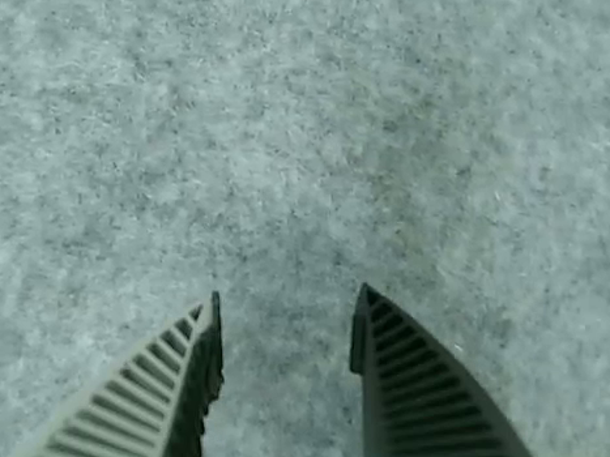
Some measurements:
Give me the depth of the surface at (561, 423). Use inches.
7.0
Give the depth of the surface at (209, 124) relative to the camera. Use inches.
6.1
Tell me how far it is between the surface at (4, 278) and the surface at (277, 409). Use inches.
2.9
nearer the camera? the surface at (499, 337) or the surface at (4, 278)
surface at (4, 278)
